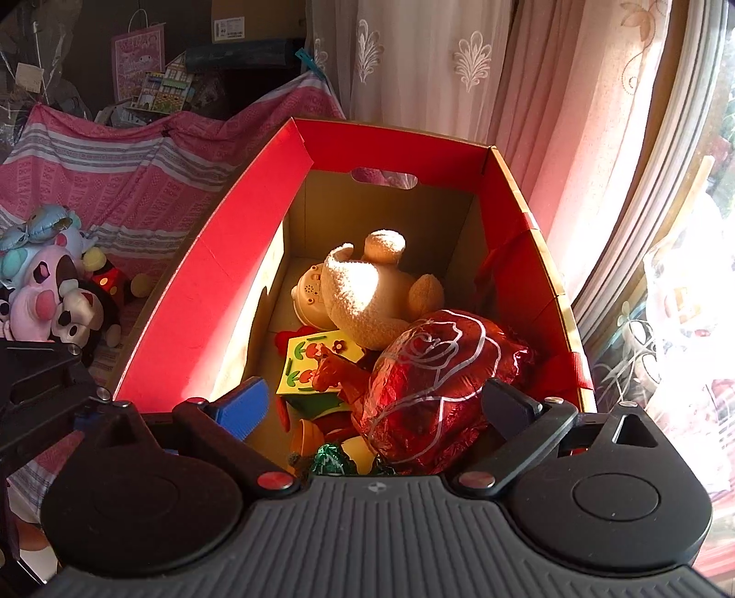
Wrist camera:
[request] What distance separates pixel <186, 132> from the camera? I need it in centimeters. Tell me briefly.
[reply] Estimated at 62.8 cm.
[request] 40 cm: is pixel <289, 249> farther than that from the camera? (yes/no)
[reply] Yes.
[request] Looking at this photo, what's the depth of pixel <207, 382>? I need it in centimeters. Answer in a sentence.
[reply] Its depth is about 22.0 cm.
